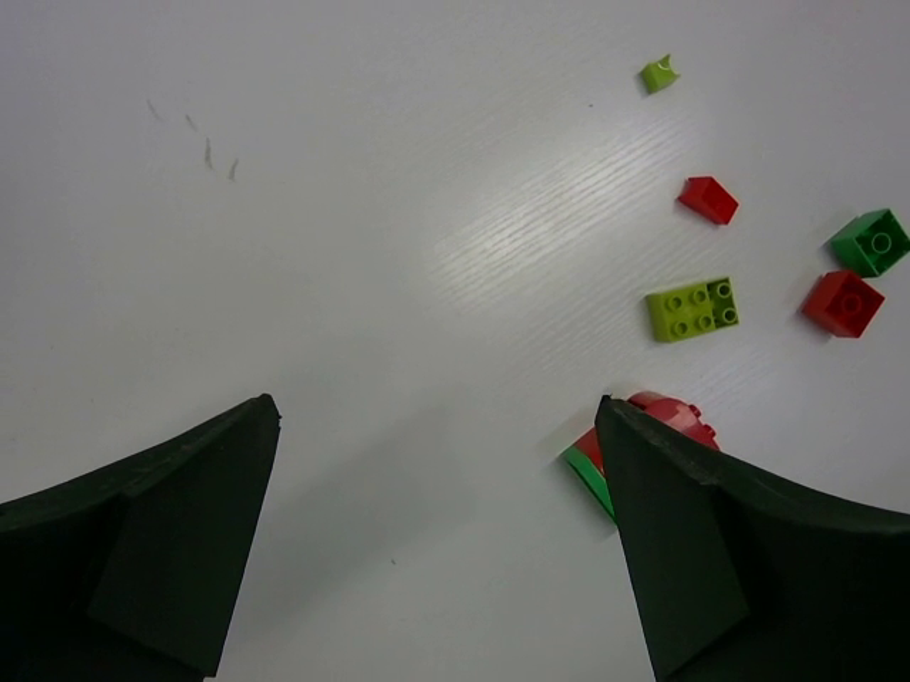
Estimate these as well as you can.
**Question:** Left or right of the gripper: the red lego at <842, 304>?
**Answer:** To line up with the red lego at <842, 304>, the gripper must shift right.

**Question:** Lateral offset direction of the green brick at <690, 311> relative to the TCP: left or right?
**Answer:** With the gripper as reference, the green brick at <690, 311> sits to the right.

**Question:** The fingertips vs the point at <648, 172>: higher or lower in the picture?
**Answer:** In the picture, the fingertips appear lower than the point at <648, 172>.

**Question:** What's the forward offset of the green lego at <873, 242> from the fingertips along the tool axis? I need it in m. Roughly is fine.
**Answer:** The gripper's remaining advance to be level with the green lego at <873, 242> is 0.19 meters.

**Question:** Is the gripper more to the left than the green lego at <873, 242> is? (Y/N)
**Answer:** Y.

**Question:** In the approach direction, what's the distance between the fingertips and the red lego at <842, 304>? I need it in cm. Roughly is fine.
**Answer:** Looking down the gripper's axis, the fingertips are behind the red lego at <842, 304> by 16 centimeters.

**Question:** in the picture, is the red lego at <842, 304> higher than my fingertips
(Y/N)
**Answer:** Y.

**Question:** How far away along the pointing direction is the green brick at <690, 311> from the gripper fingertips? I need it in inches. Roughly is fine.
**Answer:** Ignoring sideways offset, the green brick at <690, 311> is ahead of the fingertips along the gripper's pointing direction by 6 inches.

